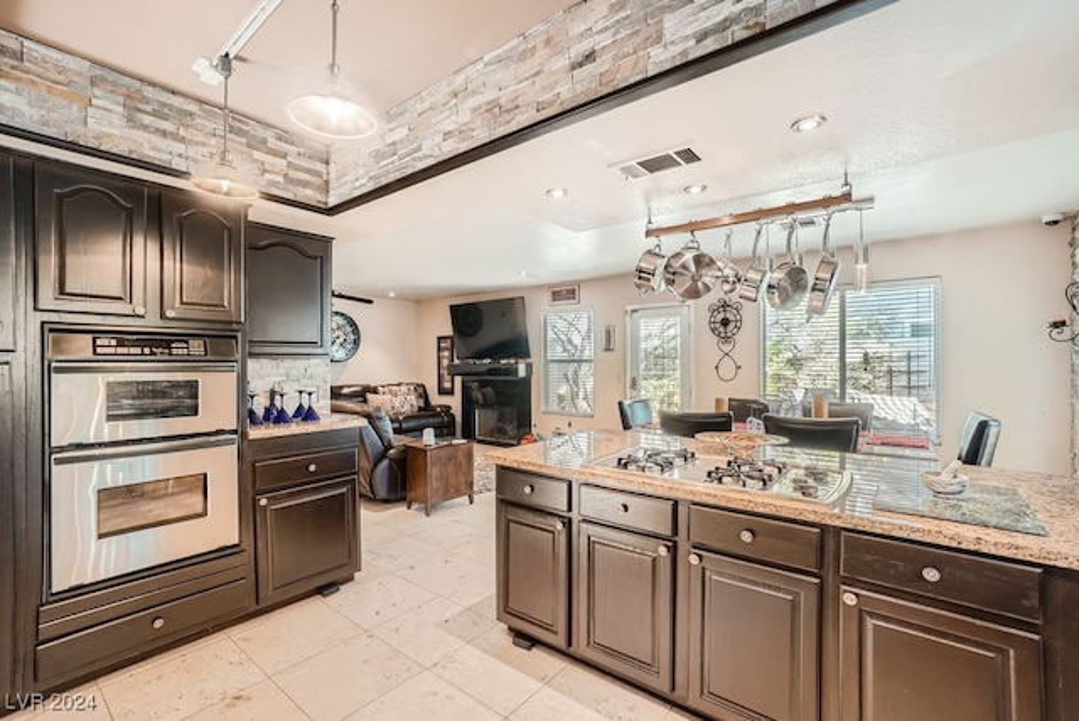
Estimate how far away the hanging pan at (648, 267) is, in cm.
285.4
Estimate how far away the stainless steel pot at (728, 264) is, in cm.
283.8
